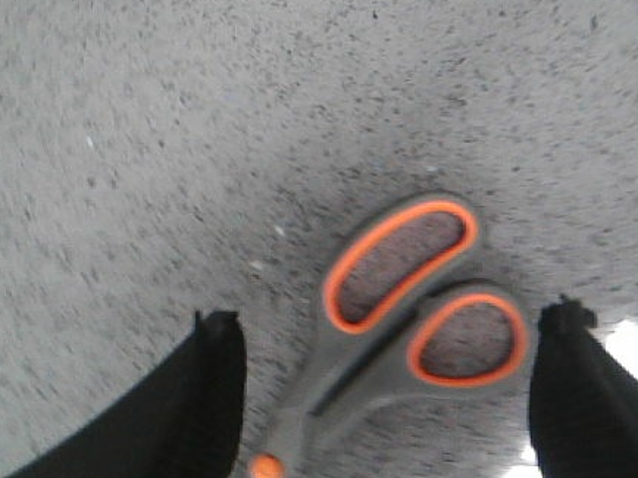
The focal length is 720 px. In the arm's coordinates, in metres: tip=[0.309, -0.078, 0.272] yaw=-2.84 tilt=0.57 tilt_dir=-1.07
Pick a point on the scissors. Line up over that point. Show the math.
Scissors: pixel (400, 316)
Going straight down, the gripper lands at: (429, 335)
Gap right in the picture ≈ -0.011 m
Gap up in the picture ≈ 0.006 m
Picture right, in the arm's axes = (cos(yaw), sin(yaw)) = (cos(-2.84), sin(-2.84)) = (-0.955, -0.297)
Picture up, in the arm's axes = (-sin(yaw), cos(yaw)) = (0.297, -0.955)
Move = gap right * picture right + gap up * picture up = -0.011 * (-0.955, -0.297) + 0.006 * (0.297, -0.955) = (0.012, -0.002) m
Goal = tip + move = (0.309, -0.078) + (0.012, -0.002) = (0.321, -0.080) m
Distance to move = sqrt(0.012^2 + (-0.002)^2) = 0.012 m
Lined up already (within 0.02 m)? 0.012 < 0.02, so yes
